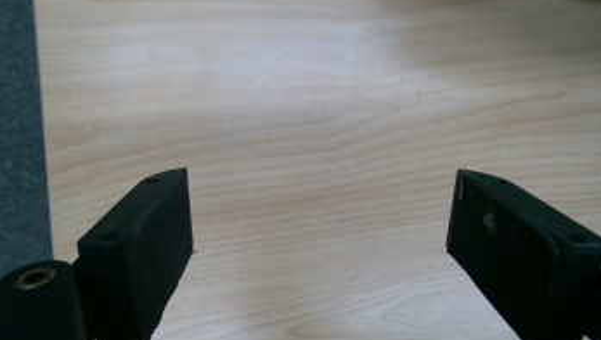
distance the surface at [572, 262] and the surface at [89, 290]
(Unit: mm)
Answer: 86
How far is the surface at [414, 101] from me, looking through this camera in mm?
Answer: 254
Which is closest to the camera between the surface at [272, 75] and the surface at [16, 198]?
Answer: surface at [272, 75]
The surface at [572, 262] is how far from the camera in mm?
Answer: 67
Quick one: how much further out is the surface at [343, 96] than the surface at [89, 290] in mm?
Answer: 182
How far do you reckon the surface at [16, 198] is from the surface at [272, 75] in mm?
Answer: 868
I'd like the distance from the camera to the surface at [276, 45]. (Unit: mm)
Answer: 247
